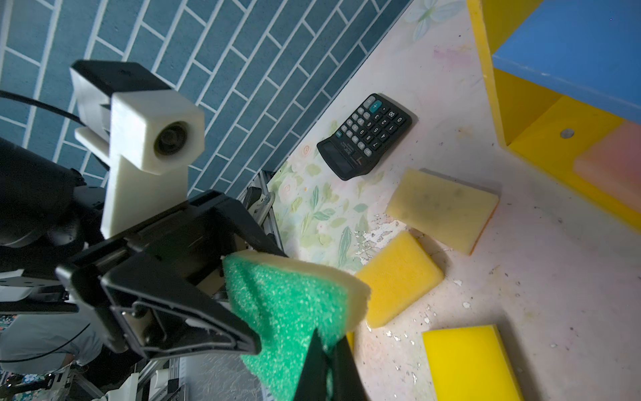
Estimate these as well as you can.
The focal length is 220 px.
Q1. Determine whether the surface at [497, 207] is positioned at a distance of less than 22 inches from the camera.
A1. Yep

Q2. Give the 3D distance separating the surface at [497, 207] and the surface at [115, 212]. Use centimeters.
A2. 33.8

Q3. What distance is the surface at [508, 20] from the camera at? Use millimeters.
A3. 151

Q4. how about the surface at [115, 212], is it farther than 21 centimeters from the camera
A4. Nope

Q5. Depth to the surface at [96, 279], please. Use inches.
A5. 4.5

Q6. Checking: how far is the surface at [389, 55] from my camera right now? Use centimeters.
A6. 43.7

